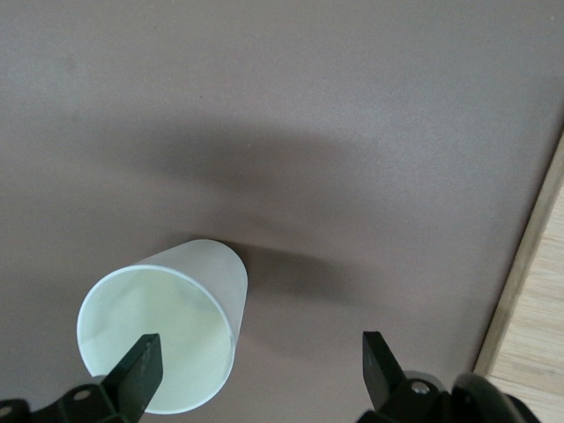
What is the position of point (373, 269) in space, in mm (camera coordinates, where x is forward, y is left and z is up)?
(221, -58, -37)

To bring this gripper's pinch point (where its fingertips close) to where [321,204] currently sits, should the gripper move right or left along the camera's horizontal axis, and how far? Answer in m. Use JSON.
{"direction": "right", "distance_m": 0.034}

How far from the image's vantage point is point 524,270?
200 mm

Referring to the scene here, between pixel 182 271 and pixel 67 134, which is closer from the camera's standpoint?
pixel 182 271

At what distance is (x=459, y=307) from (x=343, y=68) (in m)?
0.168

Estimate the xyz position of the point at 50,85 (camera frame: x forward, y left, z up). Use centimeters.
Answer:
(21.9, 15.2, 8.2)

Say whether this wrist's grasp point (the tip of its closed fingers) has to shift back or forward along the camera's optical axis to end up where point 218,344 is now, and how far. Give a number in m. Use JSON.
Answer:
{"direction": "forward", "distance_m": 0.034}

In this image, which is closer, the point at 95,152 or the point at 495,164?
the point at 495,164

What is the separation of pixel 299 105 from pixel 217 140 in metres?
0.056

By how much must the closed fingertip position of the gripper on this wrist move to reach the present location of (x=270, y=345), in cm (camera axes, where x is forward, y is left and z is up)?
(7.5, -0.1, -3.3)

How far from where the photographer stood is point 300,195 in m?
0.217

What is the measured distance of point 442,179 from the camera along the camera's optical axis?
20.6 cm

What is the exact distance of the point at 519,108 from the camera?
0.638 feet

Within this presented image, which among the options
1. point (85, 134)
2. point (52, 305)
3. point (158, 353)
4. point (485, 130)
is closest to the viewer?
point (158, 353)

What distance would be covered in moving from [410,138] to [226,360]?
0.527 feet

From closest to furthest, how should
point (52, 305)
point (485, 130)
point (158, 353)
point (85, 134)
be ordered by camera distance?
1. point (158, 353)
2. point (485, 130)
3. point (85, 134)
4. point (52, 305)

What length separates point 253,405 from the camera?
250mm

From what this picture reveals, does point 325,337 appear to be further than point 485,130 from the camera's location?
Yes

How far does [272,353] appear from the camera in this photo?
240 mm

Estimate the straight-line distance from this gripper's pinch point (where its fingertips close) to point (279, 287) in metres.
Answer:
0.068

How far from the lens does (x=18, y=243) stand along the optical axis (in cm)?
24.4

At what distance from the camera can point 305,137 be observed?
210 mm

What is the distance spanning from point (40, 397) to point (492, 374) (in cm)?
33.2

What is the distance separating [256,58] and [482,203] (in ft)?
0.534

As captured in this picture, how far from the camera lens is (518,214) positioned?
0.674ft

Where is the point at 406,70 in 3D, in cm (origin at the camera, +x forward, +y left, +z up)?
(19.7, -7.1, 8.3)

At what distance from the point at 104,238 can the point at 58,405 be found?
0.506 feet
